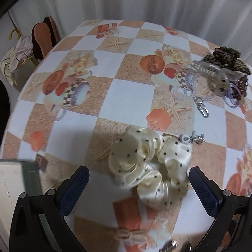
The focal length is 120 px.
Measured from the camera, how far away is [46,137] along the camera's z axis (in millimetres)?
144

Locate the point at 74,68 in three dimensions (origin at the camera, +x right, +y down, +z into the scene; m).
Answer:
(-0.095, -0.104, 0.183)

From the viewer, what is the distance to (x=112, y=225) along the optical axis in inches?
4.21

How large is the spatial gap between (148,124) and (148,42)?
19.1 cm

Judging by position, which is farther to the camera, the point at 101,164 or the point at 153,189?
the point at 101,164

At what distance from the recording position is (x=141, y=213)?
11.2 centimetres

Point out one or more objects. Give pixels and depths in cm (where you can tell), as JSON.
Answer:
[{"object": "scrunchie", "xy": [150, 166]}, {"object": "silver clasp", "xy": [202, 111], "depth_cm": 15.1}, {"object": "tray", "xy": [3, 186]}, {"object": "little silver charm", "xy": [195, 138], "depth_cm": 13.8}, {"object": "table", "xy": [129, 97], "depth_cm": 16.0}]

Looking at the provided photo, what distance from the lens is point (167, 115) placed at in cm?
15.0

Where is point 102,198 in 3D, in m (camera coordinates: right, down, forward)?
(-0.029, 0.083, 0.119)

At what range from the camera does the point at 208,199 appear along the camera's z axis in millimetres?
58

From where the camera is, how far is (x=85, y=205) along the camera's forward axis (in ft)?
0.381

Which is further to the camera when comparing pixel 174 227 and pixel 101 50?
pixel 101 50

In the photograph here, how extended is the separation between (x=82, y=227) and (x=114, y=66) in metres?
0.241

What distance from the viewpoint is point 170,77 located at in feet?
0.564

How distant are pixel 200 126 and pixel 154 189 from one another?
0.108 metres

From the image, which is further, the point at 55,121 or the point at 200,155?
the point at 55,121

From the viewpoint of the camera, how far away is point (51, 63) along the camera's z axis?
0.193 metres

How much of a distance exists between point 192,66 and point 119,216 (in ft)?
0.861
